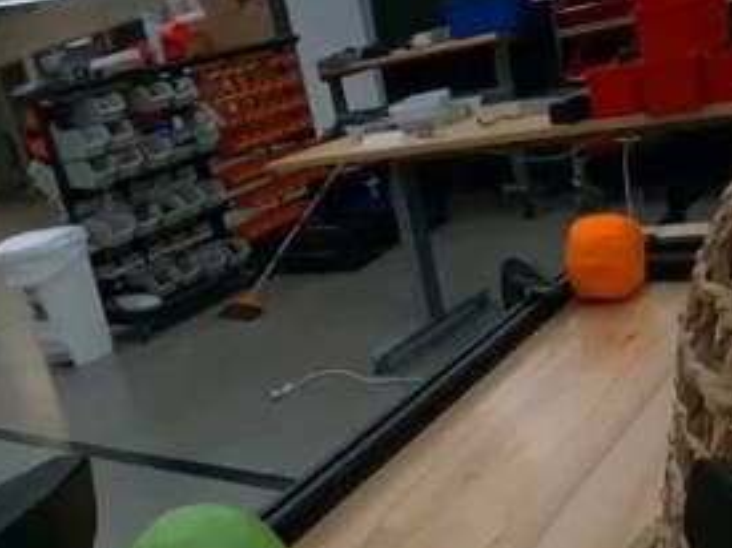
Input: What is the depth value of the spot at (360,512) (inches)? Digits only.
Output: 20
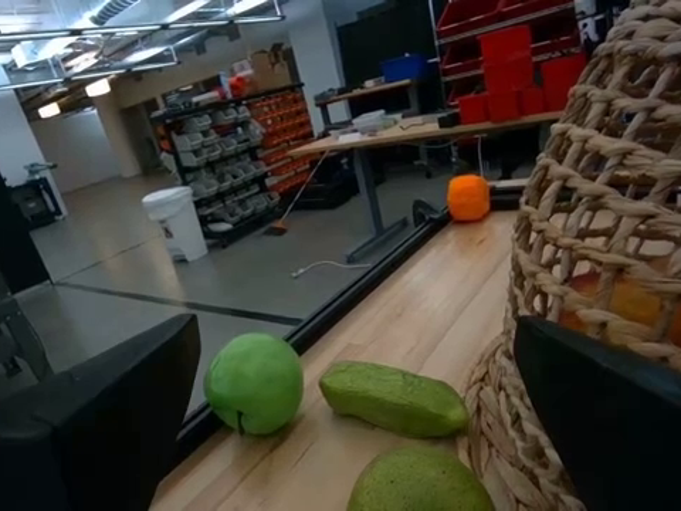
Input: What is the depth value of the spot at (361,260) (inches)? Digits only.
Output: 122
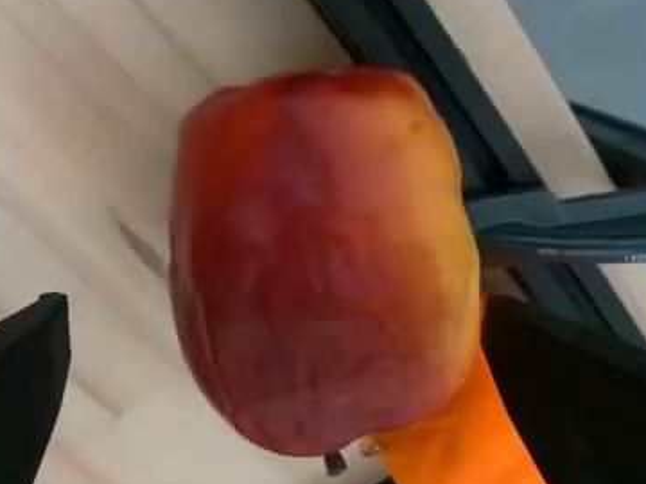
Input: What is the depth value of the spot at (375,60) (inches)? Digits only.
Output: 6
